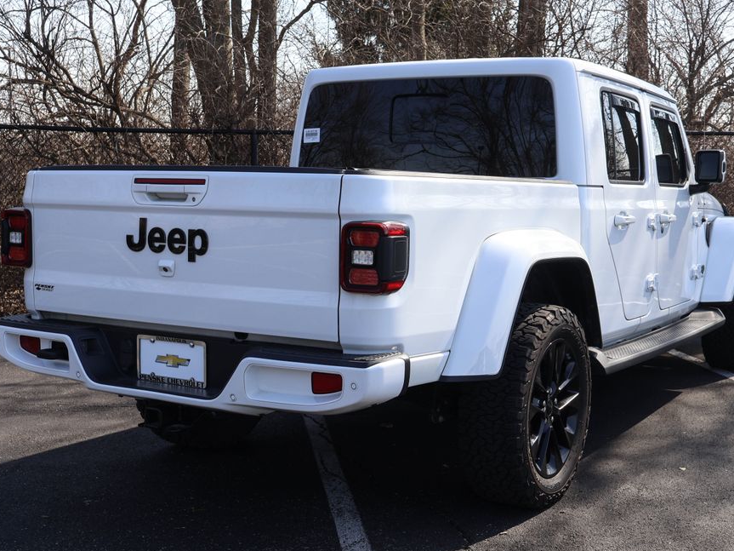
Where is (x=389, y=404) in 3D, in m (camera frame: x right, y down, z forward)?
(0.15, 0.83, 5.56)

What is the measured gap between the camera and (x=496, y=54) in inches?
426

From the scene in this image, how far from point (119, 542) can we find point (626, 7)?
9.52 m

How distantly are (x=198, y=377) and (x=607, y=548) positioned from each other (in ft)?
5.73

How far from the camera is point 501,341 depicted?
346 centimetres

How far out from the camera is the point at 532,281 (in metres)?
4.13

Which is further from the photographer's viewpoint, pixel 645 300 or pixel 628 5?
pixel 628 5

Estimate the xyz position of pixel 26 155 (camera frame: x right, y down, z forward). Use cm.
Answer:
(-328, -116, 846)

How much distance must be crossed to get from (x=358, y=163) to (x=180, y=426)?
178 cm

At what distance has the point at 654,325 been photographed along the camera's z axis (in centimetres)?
523

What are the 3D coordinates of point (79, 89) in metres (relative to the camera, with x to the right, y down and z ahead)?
(-3.15, -2.03, 9.61)

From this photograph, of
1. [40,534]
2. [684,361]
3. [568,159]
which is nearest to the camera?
[40,534]

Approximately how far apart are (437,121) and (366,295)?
5.94ft

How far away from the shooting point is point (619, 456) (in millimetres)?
4579

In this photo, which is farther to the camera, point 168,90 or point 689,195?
point 168,90

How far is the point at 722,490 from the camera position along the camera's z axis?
407 cm

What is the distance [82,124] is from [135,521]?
6574 millimetres

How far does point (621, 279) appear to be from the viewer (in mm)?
4622

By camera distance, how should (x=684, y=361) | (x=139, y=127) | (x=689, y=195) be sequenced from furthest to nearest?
1. (x=139, y=127)
2. (x=684, y=361)
3. (x=689, y=195)

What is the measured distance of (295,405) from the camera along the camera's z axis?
3.14m

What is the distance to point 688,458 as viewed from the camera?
14.9 ft

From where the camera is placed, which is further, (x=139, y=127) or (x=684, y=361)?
(x=139, y=127)

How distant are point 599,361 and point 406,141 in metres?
1.52
